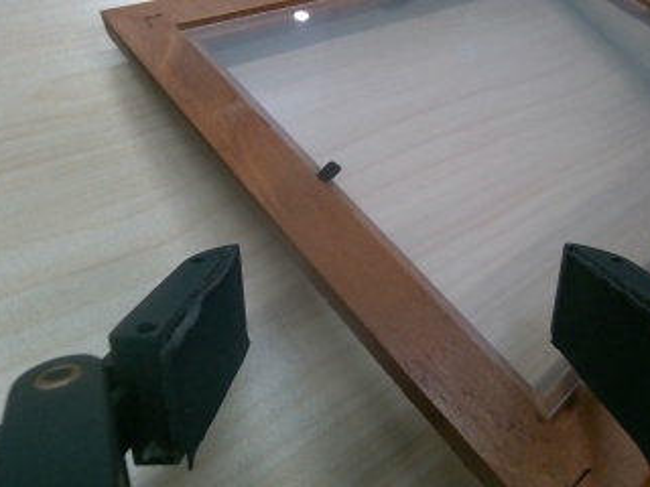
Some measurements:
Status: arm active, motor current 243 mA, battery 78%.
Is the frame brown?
Yes, the frame is brown.
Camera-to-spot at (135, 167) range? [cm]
14.3
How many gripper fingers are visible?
Two
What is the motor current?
The motor current is 243 mA.
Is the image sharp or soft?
The image looks a little soft and grainy.
